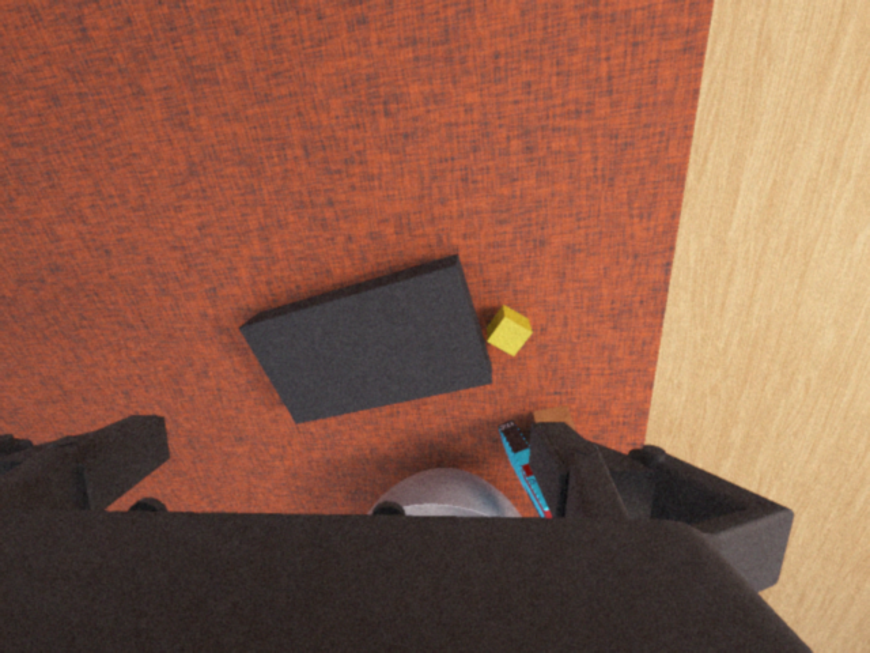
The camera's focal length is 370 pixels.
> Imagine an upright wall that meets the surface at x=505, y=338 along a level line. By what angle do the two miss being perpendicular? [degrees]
0°.
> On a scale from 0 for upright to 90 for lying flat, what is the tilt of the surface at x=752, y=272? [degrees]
90°.
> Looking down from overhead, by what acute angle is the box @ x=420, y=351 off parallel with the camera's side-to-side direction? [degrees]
18°.
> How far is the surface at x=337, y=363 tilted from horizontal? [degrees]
0°.
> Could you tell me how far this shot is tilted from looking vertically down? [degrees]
27°.
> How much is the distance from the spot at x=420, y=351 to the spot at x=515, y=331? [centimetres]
8 cm.
